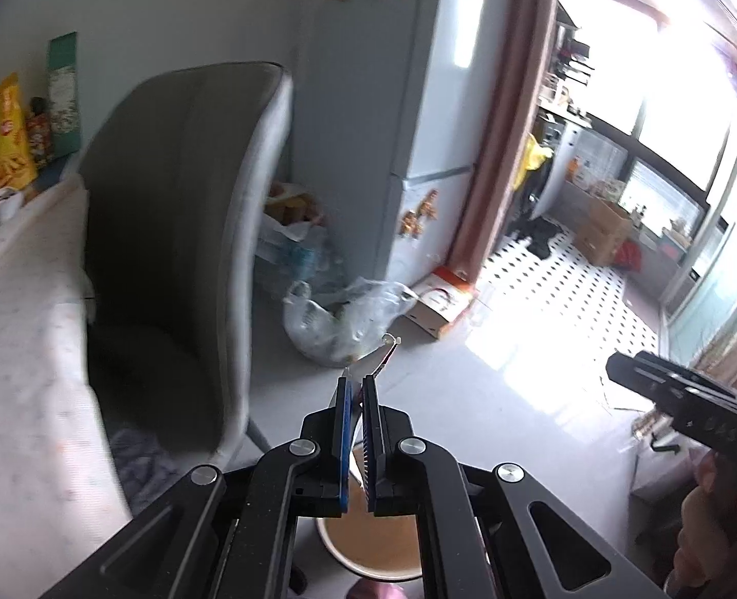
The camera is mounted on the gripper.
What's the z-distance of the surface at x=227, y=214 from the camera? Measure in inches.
9.2 inches.
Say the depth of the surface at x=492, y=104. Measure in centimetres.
86.9 centimetres.
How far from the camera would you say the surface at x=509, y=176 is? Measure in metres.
0.980 metres.
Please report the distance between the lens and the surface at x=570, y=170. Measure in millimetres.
2105 millimetres.
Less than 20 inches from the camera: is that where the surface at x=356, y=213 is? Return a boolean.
False
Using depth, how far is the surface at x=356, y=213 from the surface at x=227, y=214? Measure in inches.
30.2 inches.
